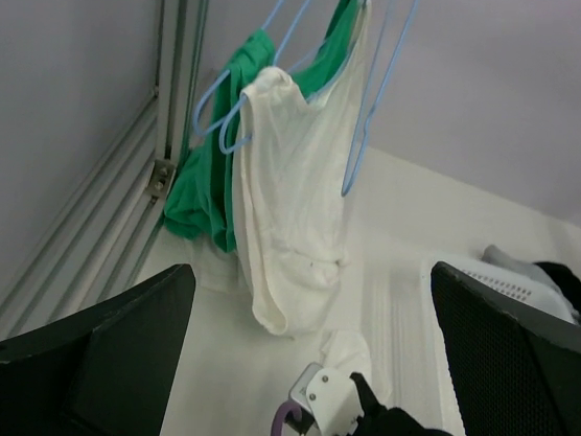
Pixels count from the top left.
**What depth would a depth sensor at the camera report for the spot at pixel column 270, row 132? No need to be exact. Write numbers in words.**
Three hundred fifty-eight millimetres

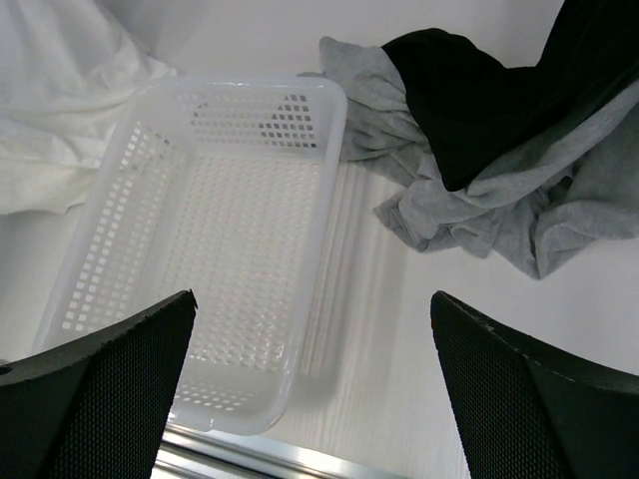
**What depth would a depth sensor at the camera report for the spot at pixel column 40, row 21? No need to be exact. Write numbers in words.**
Four hundred eighty-nine millimetres

